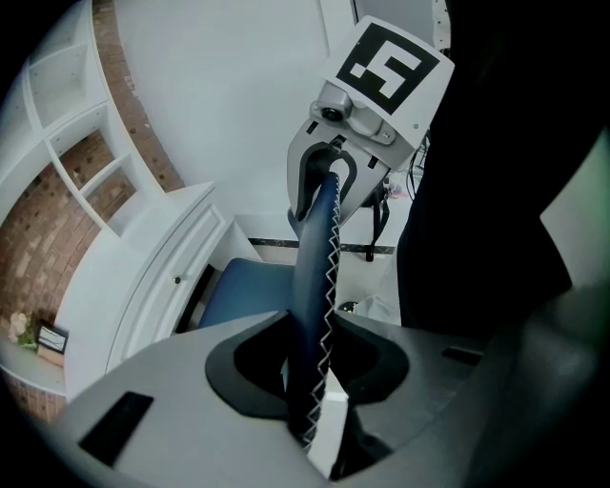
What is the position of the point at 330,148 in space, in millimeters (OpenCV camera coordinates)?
(29, -98, 130)

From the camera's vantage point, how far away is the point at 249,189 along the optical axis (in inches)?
31.02

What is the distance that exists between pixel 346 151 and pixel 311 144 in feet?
0.12

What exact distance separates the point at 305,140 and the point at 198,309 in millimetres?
1280

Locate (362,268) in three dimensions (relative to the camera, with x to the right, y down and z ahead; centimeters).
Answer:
(41.0, 17.0, 92.2)

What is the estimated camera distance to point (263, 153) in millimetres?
606

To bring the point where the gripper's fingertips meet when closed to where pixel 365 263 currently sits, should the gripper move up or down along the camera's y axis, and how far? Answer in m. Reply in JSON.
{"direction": "down", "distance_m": 0.087}

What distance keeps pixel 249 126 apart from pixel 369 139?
65.7cm

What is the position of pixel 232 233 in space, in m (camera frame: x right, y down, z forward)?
(-0.304, -0.040, 0.587)

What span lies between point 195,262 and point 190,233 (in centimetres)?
9.0

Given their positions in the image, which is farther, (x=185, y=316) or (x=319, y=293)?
(x=185, y=316)

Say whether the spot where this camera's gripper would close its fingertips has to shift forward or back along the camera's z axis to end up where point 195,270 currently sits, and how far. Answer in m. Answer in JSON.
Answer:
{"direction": "forward", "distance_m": 0.260}

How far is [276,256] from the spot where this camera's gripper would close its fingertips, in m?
1.02

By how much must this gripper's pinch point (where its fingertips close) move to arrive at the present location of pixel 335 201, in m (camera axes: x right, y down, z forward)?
(0.023, -0.093, 0.022)

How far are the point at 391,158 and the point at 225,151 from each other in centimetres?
81.2

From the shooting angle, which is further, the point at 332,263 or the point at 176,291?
the point at 176,291

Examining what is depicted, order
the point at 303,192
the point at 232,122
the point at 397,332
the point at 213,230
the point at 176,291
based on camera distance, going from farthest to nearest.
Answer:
the point at 232,122
the point at 213,230
the point at 176,291
the point at 303,192
the point at 397,332

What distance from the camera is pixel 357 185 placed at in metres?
0.13

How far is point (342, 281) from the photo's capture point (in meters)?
0.89

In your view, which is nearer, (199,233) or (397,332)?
(397,332)

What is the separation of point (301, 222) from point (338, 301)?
78.0cm

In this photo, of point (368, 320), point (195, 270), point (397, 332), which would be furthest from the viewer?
point (195, 270)

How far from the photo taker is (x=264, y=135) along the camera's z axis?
53.5 centimetres

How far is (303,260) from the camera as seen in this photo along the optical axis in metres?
0.12

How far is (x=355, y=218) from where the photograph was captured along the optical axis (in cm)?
78.6

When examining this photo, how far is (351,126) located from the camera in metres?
0.10

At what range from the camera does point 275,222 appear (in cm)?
96.5
